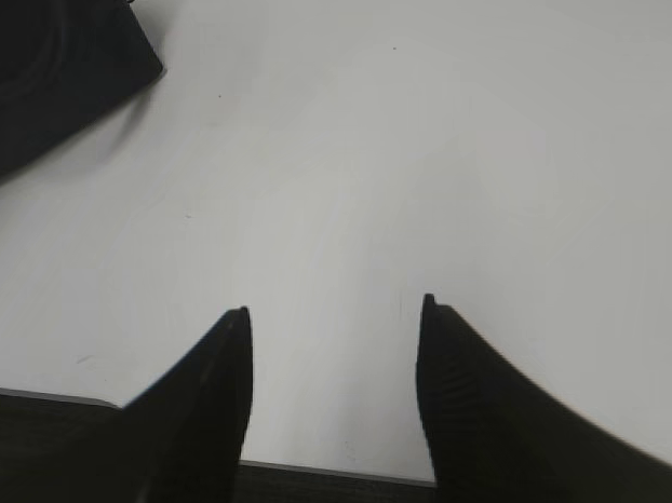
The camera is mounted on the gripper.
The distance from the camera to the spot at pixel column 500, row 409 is 7.9 cm.
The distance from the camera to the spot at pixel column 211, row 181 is 42.8 cm.
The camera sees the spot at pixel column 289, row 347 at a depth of 35.3 cm.
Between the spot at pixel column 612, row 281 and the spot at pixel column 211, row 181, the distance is 30.8 cm.
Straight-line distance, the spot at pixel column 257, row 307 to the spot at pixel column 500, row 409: 30.0 cm.
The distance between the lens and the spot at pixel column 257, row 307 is 36.9 cm.
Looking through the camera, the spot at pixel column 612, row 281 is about 37.0 cm away.
